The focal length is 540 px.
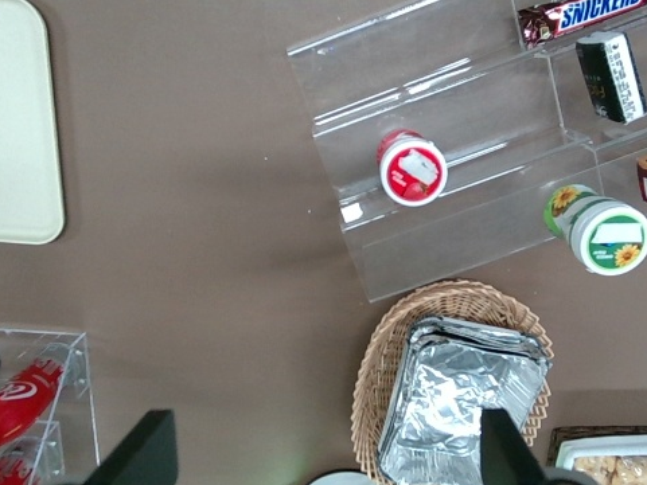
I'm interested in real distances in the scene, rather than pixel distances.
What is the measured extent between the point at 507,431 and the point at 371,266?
0.391m

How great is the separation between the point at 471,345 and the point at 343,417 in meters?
0.218

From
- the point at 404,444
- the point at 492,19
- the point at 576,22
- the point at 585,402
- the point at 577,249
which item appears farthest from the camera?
the point at 585,402

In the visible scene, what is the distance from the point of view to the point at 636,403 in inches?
26.40

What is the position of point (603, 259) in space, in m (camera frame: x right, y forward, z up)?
(0.195, 0.360, -0.012)

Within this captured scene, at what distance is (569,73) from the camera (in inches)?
21.37

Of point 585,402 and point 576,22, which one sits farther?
point 585,402

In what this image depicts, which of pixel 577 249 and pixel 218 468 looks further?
pixel 218 468

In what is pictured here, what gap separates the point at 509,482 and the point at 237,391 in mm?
605

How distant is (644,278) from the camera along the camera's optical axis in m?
0.613

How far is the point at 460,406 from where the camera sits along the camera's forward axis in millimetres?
575

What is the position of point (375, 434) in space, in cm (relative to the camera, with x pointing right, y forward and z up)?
(6.4, 65.2, -23.4)

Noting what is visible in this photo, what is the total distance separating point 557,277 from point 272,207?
1.132 feet

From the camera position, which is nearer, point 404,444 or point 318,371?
point 404,444

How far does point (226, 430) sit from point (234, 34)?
479mm

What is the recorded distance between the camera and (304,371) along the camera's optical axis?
67.3cm

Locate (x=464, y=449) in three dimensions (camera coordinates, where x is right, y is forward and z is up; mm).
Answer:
(158, 593, -232)

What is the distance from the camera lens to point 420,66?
0.544m

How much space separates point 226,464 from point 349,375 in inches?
8.00

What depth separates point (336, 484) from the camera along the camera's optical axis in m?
0.702

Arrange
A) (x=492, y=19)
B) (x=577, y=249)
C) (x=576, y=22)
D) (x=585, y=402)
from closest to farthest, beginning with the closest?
(x=577, y=249) → (x=576, y=22) → (x=492, y=19) → (x=585, y=402)

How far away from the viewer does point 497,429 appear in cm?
12.4

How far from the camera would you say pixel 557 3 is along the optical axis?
0.460 meters
